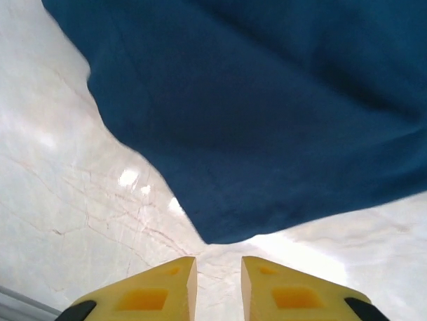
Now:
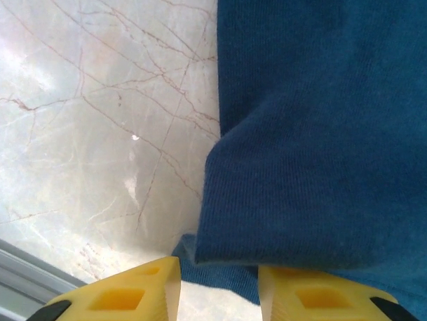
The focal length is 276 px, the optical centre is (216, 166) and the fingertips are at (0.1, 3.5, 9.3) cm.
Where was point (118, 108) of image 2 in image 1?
[107, 230]
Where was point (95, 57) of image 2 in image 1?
[93, 207]
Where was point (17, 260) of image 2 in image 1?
[50, 315]
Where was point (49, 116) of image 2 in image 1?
[71, 236]
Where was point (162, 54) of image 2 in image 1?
[126, 204]
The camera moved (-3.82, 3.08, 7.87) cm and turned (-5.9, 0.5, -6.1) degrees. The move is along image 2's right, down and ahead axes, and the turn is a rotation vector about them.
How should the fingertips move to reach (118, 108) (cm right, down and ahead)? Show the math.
Same point in image 1: (107, 230)
Lens distortion: small
Corrected for the turn = (107, 230) rotated by (5.9, -0.5, 6.1) degrees = (101, 189)
Parallax in y = 189 − 108 = 81 px
Pixels from centre = 189 − 166 = 23 px
Depth = (focal length × move down − pixels from centre × move ahead) ÷ parallax = (276 × 3.08 − 23 × 7.87) ÷ 81 = (850.08 − 181.01) ÷ 81 = 669.07 ÷ 81 = 8.3 cm
Right of the camera = (x − centre x) × depth ÷ focal length = (118 − 216) × 8.3 ÷ 276 = -2.9 cm
Down from the camera = (y − centre y) × depth ÷ focal length = (108 − 166) × 8.3 ÷ 276 = -1.7 cm
From the fingertips = (right, down, depth) − fingertips = (-2.9, -1.7, 8.3) − (0.1, 3.5, 9.3) = (-3.0, -5.2, -1.0) cm
Between the fingers? no
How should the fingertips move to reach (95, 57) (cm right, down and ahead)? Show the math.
Same point in image 1: (93, 207)
Lens distortion: small
Corrected for the turn = (93, 207) rotated by (5.9, -0.5, 6.1) degrees = (89, 165)
Parallax in y = 165 − 57 = 108 px
Pixels from centre = 165 − 166 = -1 px
Depth = (focal length × move down − pixels from centre × move ahead) ÷ parallax = (276 × 3.08 − (-1) × 7.87) ÷ 108 = (850.08 − (-7.87)) ÷ 108 = 857.95 ÷ 108 = 7.9 cm
Right of the camera = (x − centre x) × depth ÷ focal length = (95 − 216) × 7.9 ÷ 276 = -3.5 cm
Down from the camera = (y − centre y) × depth ÷ focal length = (57 − 166) × 7.9 ÷ 276 = -3.1 cm
From the fingertips = (right, down, depth) − fingertips = (-3.5, -3.1, 7.9) − (0.1, 3.5, 9.3) = (-3.6, -6.6, -1.4) cm
Between the fingers? no
